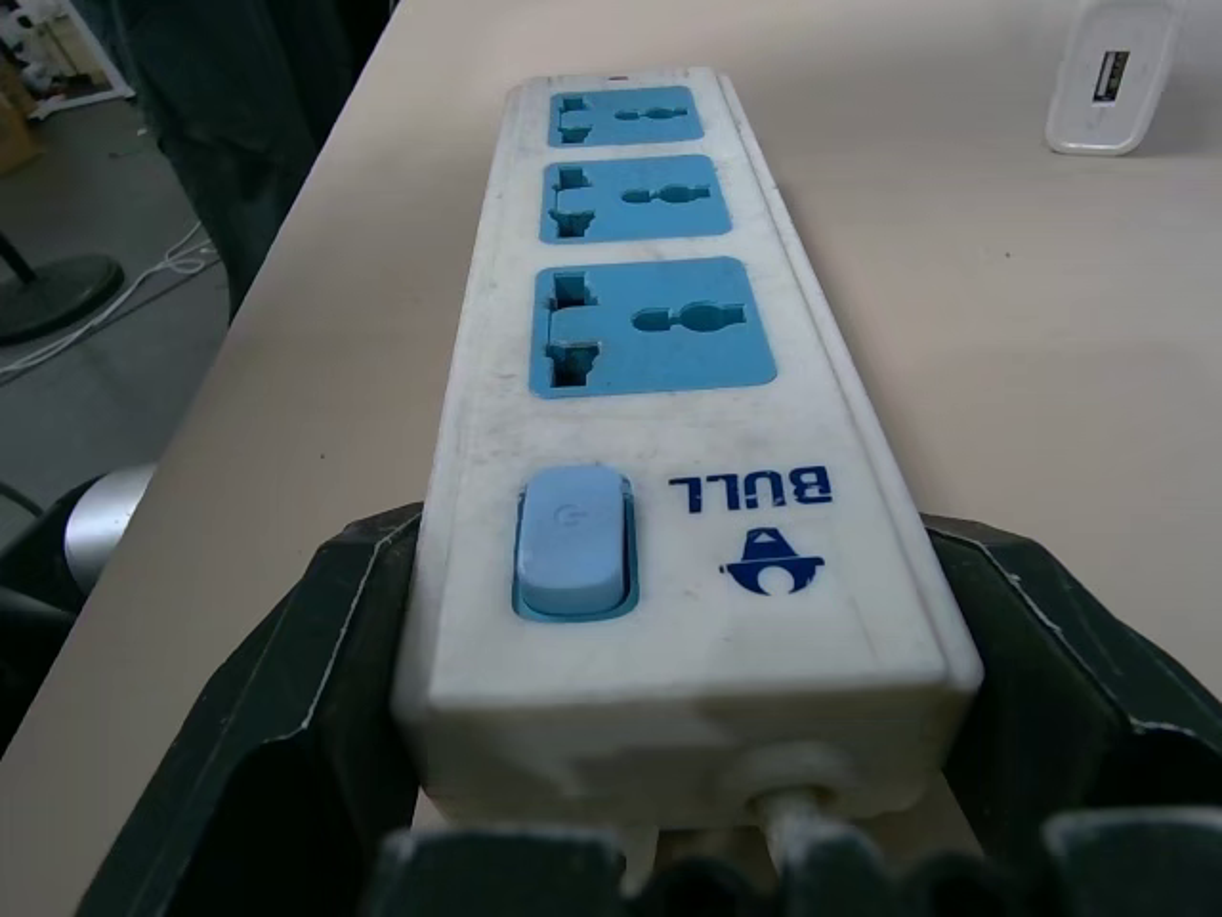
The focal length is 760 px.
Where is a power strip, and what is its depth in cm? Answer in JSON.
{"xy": [680, 612], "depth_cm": 6.9}
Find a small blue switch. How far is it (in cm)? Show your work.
Location: (569, 564)
Opposite edges: (518, 542), (627, 542)
Span in pixels = 627 - 518 = 109 px
Real span: about 1.0 cm
Distance = focal length * real span / span in pixels = 760 * 1.0 / 109 = 7.0 cm
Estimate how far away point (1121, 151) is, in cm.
18.6
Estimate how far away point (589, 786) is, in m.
0.07
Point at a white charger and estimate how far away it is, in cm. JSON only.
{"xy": [1114, 71], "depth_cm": 17.7}
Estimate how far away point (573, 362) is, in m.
0.10
